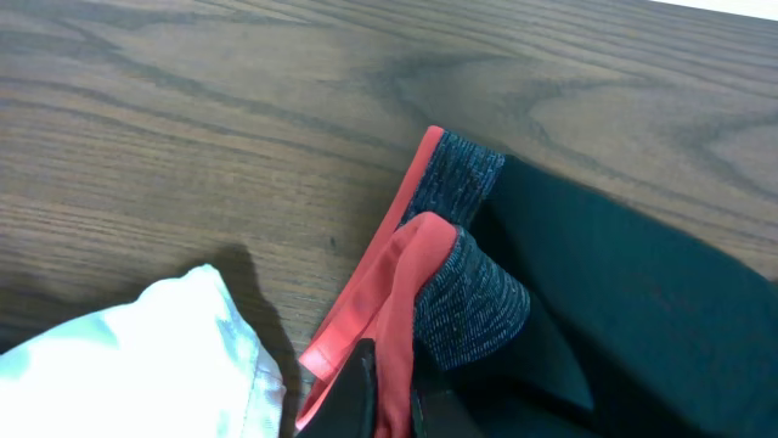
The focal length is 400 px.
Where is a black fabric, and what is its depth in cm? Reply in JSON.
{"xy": [663, 310], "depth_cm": 21.7}
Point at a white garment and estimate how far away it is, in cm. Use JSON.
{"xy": [152, 369], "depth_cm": 16.6}
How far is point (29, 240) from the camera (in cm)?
21.8
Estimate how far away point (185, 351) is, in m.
0.172
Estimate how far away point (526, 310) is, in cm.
21.3
